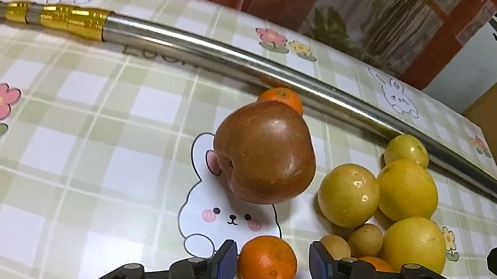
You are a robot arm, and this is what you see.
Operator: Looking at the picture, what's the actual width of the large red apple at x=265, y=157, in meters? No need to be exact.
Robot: 0.06 meters.
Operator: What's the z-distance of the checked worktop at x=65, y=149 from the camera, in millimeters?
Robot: 159 millimeters.
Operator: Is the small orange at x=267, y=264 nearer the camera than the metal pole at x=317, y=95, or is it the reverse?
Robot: The small orange.
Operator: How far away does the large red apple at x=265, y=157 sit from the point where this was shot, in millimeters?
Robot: 165 millimeters.
